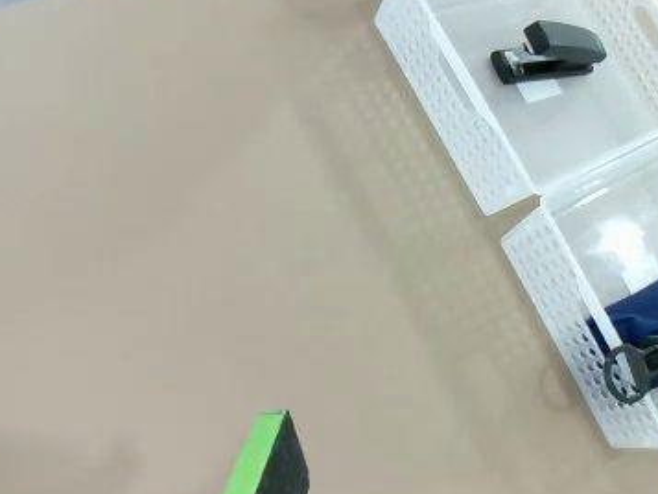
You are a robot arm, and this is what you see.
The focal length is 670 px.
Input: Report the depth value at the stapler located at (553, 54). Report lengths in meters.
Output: 0.54 meters
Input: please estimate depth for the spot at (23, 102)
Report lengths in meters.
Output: 0.42 meters
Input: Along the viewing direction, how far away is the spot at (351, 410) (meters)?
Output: 0.43 meters
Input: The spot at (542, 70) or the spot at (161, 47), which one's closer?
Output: The spot at (161, 47)
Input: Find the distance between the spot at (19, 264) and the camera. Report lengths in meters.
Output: 0.39 meters
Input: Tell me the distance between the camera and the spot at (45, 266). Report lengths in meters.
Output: 0.39 meters
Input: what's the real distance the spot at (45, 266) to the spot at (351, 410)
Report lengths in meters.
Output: 0.22 meters
